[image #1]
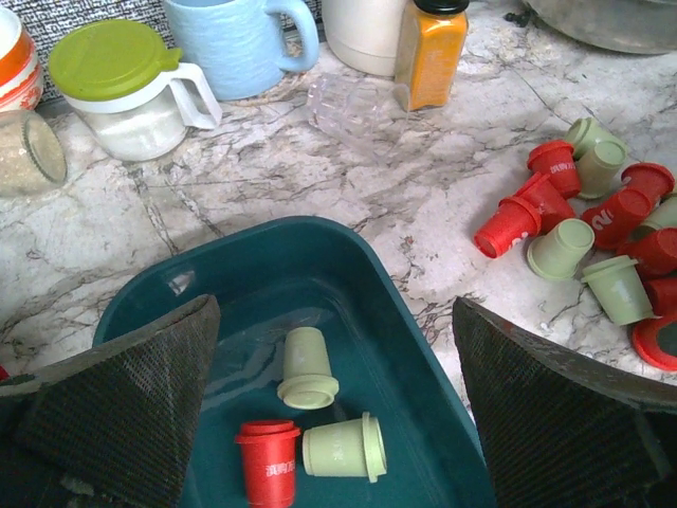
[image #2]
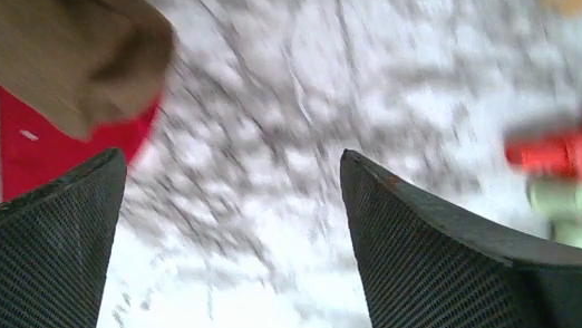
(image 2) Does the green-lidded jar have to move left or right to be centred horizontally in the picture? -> left
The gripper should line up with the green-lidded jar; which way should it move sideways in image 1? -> left
